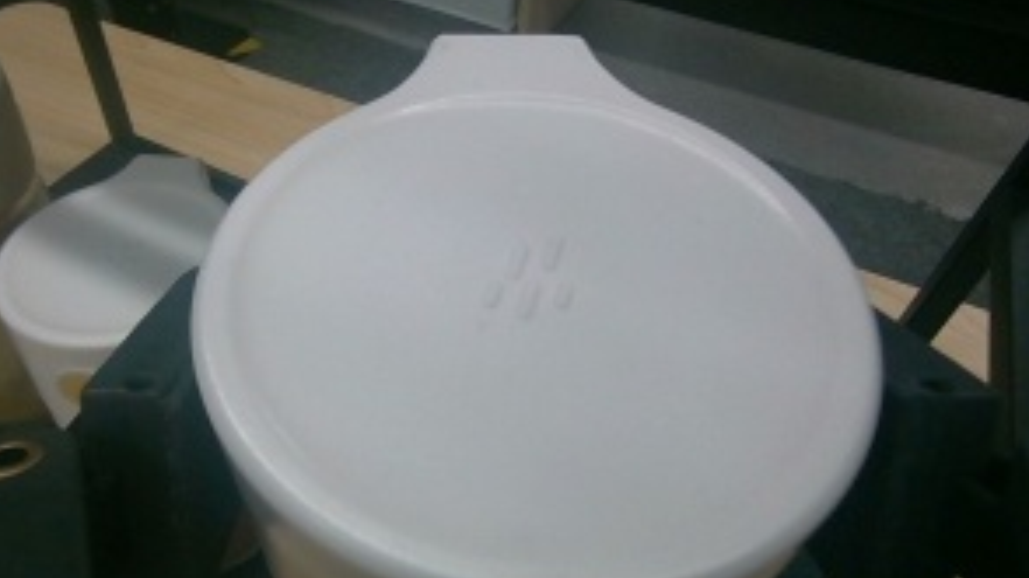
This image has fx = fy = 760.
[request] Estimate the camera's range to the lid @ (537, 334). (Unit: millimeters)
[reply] Roughly 72 millimeters from the viewpoint.
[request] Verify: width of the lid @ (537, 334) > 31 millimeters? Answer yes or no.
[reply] Yes.
